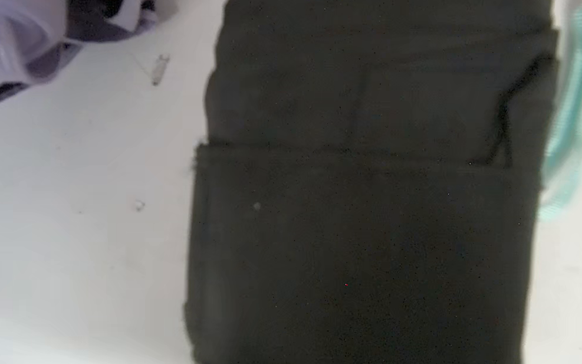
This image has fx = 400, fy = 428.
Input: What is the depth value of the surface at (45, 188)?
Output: 13 centimetres
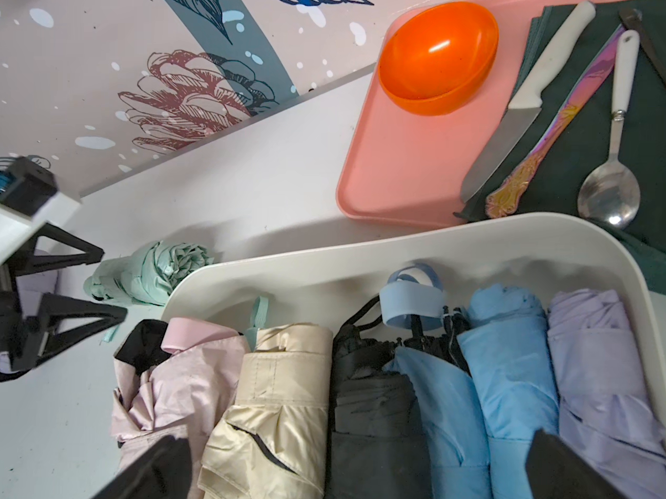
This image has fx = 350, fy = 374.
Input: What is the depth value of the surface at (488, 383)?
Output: 20 centimetres
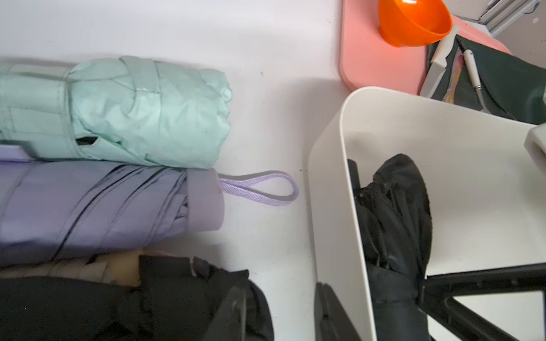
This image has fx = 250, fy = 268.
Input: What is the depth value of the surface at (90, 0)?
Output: 24 centimetres
